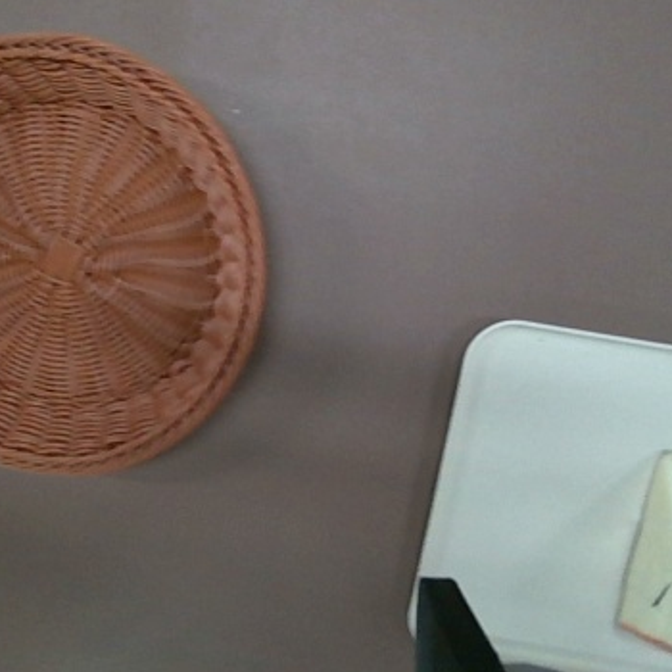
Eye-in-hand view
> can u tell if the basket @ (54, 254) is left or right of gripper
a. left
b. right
a
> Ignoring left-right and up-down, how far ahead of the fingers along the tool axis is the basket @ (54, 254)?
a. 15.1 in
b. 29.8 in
a
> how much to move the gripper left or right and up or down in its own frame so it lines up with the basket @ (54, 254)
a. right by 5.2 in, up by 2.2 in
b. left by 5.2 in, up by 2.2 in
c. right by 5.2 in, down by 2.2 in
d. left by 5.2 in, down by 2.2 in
b
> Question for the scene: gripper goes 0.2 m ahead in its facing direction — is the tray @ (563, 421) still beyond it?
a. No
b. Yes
b
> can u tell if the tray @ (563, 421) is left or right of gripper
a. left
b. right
b
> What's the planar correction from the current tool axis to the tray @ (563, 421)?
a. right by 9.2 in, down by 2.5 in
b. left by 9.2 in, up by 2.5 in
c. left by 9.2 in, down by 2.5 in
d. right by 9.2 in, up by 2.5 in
a
